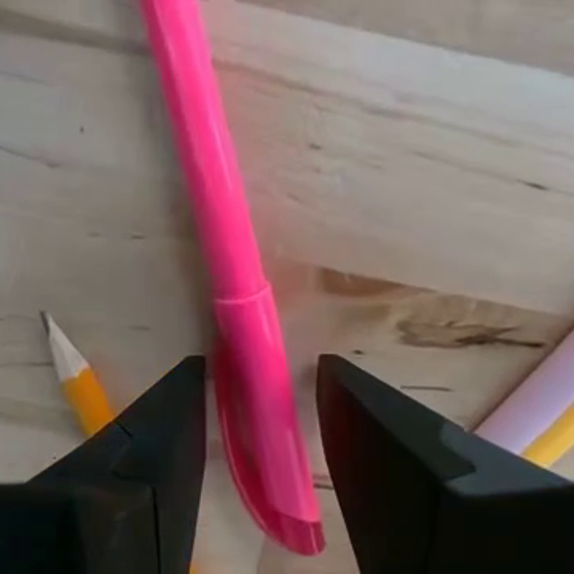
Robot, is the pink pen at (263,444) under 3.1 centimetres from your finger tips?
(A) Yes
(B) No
(A)
